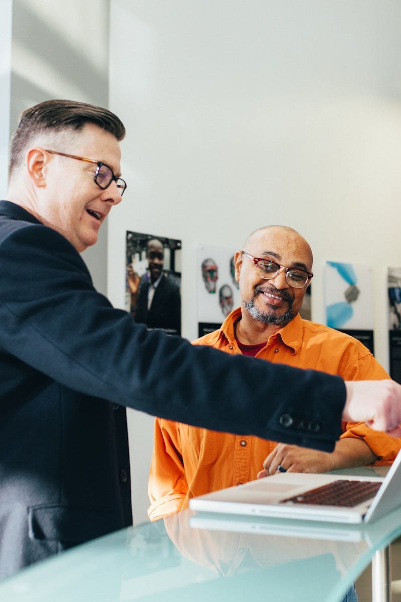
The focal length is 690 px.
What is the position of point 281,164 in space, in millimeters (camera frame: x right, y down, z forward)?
(658, -1106, 5594)

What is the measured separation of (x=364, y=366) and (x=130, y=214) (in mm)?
2252

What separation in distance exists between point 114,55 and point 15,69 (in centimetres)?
103

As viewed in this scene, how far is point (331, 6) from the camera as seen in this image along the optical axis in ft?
20.4

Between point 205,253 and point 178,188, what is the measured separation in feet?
1.63

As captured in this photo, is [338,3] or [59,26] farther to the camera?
[338,3]

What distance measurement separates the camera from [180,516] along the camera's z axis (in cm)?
137

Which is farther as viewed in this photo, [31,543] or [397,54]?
[397,54]

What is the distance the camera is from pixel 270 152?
5512 millimetres

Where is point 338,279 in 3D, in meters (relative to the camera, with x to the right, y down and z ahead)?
(1.20, -0.18, 5.97)

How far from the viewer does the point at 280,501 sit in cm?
135

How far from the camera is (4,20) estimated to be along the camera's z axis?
12.1ft

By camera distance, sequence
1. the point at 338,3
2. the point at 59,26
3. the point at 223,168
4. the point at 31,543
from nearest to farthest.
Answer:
the point at 31,543
the point at 59,26
the point at 223,168
the point at 338,3

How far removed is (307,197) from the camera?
19.0 feet

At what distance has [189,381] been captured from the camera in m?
1.24

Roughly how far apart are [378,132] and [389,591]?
16.5ft

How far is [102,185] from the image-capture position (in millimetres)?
1617

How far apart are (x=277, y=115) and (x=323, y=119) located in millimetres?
611

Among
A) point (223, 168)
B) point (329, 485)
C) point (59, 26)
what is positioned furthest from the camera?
point (223, 168)

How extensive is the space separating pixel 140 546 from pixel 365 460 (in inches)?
52.6

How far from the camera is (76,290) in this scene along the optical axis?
1281mm

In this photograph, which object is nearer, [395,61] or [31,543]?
[31,543]

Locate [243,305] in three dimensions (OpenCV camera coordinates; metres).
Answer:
(0.18, 0.02, 2.92)
